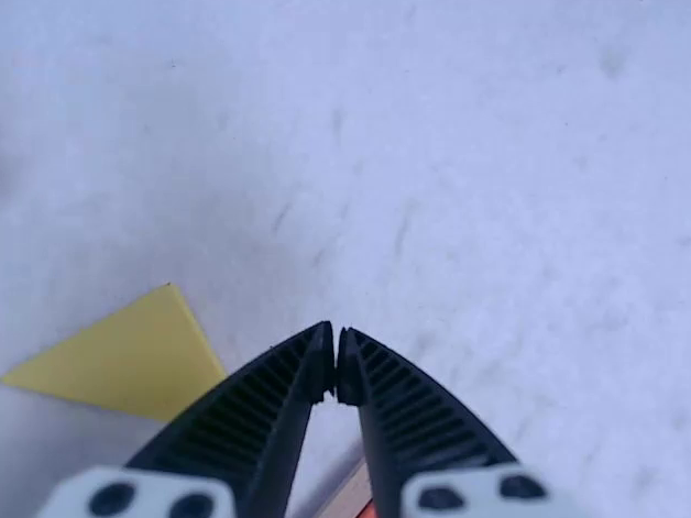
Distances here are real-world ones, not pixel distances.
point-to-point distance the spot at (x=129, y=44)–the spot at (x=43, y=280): 11.2 cm
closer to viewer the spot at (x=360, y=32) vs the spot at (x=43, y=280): the spot at (x=43, y=280)
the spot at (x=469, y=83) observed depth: 23.2 cm
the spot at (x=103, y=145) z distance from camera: 21.3 cm
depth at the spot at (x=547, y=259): 21.1 cm
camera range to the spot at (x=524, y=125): 22.7 cm
